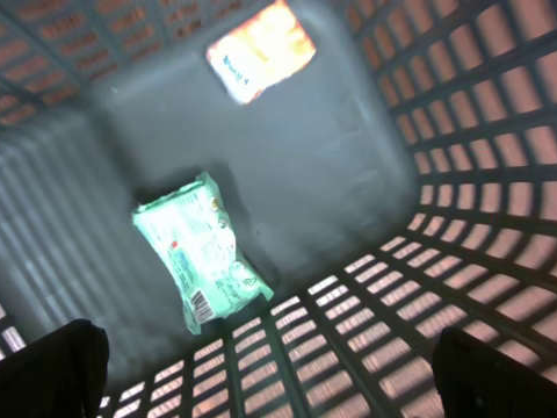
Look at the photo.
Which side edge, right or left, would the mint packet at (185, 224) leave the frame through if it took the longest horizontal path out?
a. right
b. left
a
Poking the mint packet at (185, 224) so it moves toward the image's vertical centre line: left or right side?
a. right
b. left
b
